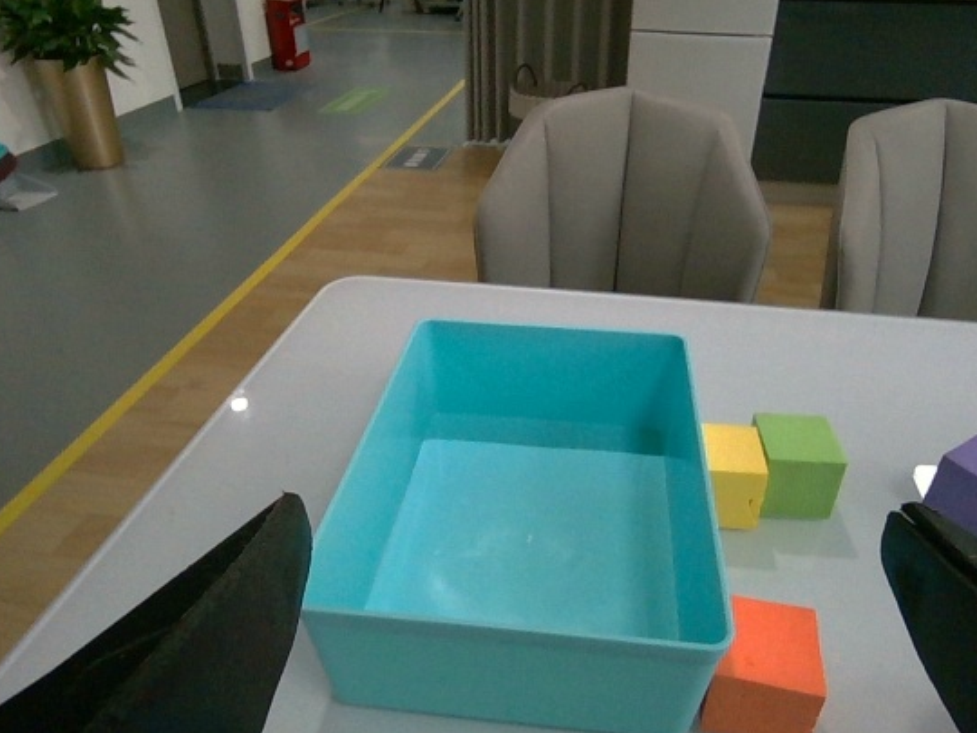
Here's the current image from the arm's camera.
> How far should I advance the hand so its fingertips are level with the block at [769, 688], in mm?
179 mm
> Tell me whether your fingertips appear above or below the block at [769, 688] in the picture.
above
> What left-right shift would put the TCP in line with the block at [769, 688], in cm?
right by 12.7 cm
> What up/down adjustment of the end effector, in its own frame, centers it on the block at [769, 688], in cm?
down by 28.1 cm
